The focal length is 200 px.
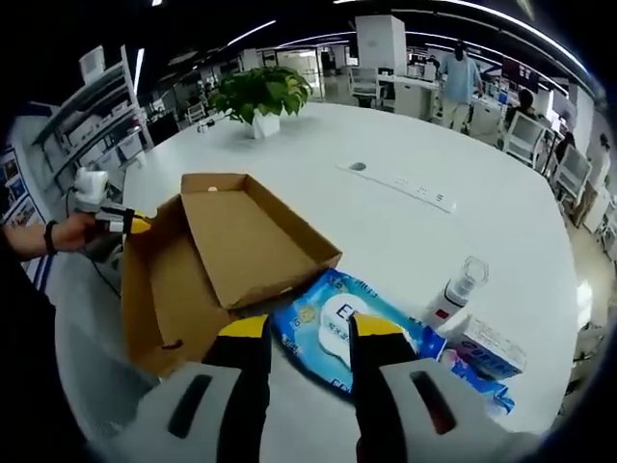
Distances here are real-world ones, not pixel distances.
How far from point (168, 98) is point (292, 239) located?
666.4cm

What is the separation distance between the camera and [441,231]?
0.308 m

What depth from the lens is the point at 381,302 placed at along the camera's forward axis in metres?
0.211

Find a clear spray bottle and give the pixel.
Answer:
(453,289)

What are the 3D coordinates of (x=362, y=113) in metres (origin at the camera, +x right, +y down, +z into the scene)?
(0.252, -0.538, 0.821)

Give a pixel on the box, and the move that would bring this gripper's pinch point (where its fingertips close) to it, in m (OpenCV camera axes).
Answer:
(164, 289), offset (-0.247, 0.045, 0.132)

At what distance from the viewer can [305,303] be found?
217 mm

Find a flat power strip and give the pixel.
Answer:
[400, 188]

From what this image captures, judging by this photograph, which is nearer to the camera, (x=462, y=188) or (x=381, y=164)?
(x=462, y=188)

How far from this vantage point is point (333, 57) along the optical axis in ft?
14.086

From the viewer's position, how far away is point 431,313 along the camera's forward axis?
0.183 meters

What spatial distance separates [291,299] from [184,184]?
31.0 centimetres

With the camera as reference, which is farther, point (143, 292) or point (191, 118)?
point (191, 118)

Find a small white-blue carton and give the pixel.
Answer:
(494, 349)

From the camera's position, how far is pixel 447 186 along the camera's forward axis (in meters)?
0.390

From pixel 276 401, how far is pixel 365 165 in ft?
1.679

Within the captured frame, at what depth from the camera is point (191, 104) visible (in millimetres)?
4365

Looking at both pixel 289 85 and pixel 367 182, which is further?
pixel 289 85

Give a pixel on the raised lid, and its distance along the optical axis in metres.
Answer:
(255, 231), 0.317 metres

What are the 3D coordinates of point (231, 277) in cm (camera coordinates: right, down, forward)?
(-9.5, 6.0, 23.3)

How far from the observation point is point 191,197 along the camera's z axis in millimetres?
351

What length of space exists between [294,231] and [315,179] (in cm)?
19.3
